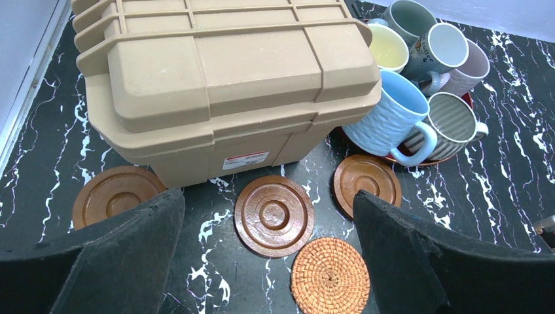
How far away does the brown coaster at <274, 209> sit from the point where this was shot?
The camera is 15.2 inches from the brown coaster at <274, 209>.
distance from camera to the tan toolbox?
7.8 inches from the camera.
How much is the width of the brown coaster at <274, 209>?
roughly 4.3 inches
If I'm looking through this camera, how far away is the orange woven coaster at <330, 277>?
Close to 14.4 inches.
